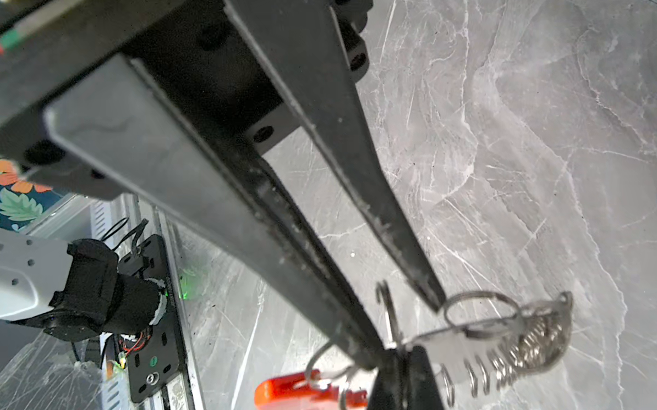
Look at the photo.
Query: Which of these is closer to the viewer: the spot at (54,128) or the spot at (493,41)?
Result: spot at (54,128)
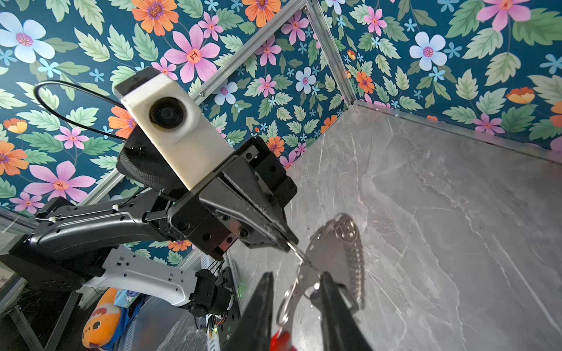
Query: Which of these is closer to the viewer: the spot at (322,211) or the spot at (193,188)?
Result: spot at (193,188)
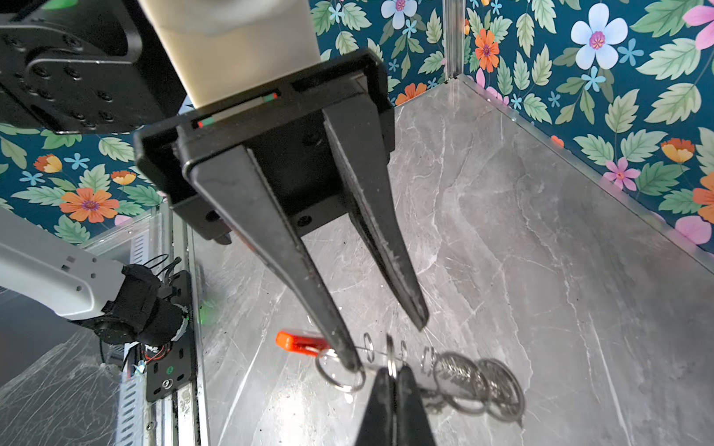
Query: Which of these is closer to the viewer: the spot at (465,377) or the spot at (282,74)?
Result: spot at (282,74)
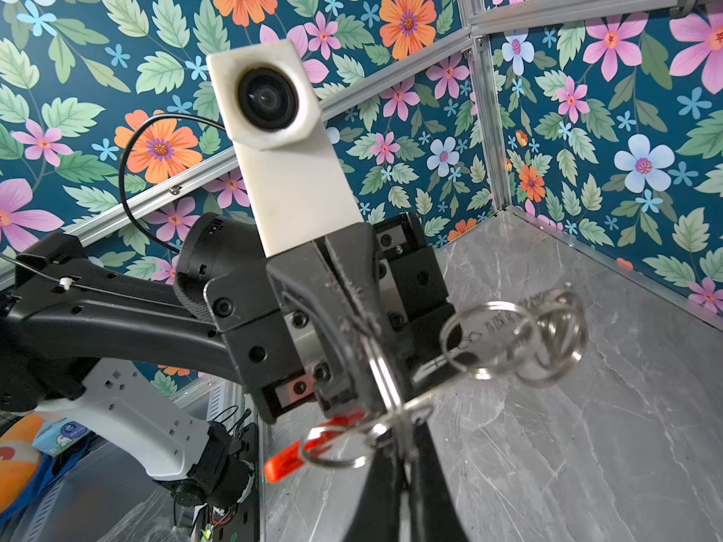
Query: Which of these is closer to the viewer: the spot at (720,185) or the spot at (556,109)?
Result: spot at (720,185)
